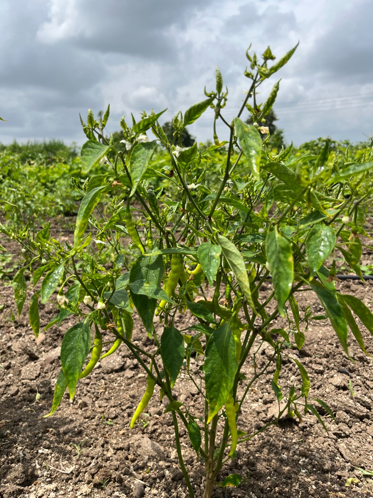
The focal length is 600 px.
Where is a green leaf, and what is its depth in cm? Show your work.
Position in the image: (219, 367)
Edges: (208, 423), (224, 323)
Apparent span = √((224 − 208)² + (423 − 323)²) = 101 px
Physical span ≈ 9.3 cm
Depth = focal length × physical span / apparent span = 600 × 9.3 / 101 = 55.2 cm
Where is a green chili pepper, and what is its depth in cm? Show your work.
Position in the image: (232, 421)
Edges: (231, 391), (232, 455)
Apparent span = √((232 − 231)² + (455 − 391)²) = 64 px
Physical span ≈ 6.8 cm
Depth = focal length × physical span / apparent span = 600 × 6.8 / 64 = 63.8 cm
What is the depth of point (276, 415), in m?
0.95
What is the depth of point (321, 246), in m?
0.51
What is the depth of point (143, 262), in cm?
57.1
